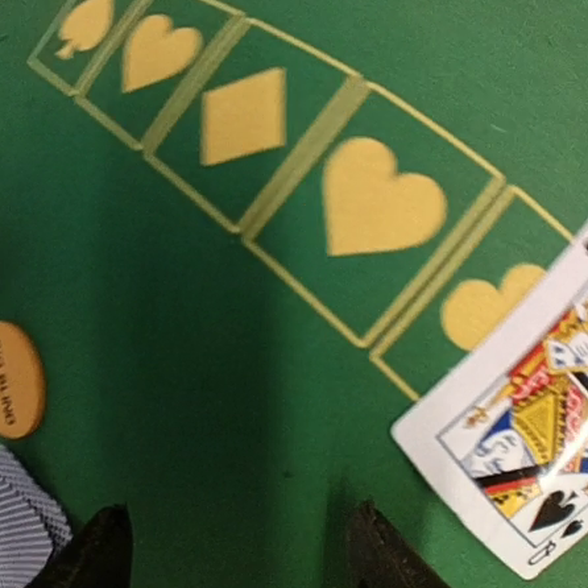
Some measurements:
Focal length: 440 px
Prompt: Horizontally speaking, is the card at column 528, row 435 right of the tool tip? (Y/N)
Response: Y

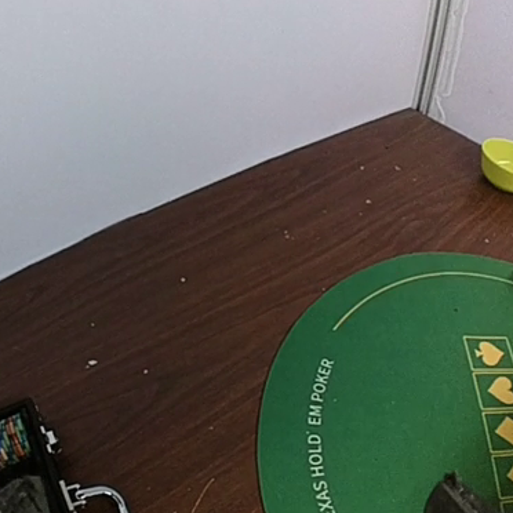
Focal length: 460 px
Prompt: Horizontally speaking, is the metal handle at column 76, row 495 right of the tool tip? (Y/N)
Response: N

